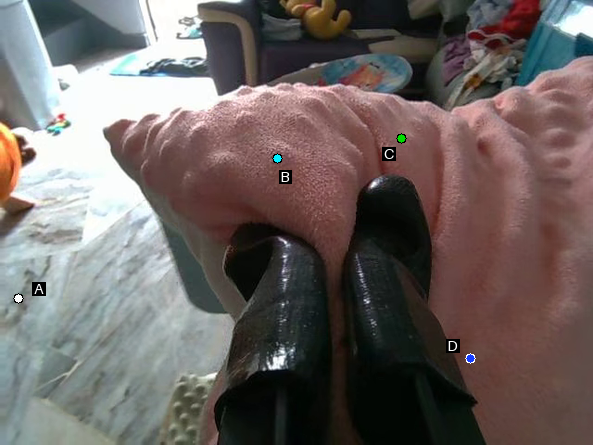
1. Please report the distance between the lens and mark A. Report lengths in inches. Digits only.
41.6
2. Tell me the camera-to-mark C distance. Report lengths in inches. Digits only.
4.9
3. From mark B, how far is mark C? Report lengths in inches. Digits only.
2.1
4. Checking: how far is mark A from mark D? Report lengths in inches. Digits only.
50.9
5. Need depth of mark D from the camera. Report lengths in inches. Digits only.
3.4
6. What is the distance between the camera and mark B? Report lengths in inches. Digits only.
3.6
